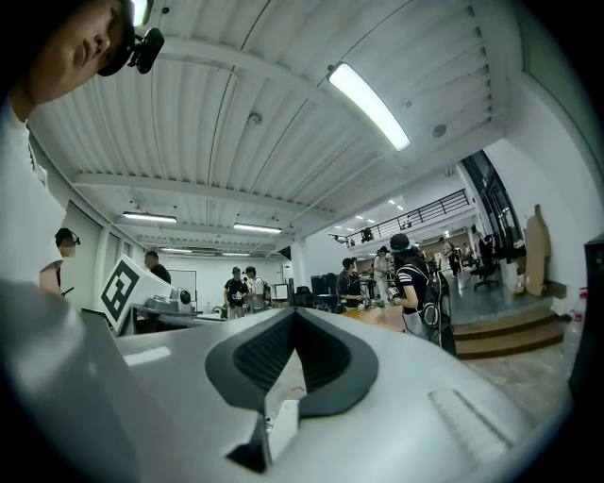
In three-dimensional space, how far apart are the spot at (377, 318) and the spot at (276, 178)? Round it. 2.5 metres
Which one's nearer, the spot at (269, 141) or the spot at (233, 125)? the spot at (233, 125)
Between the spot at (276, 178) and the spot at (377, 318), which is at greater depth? the spot at (276, 178)
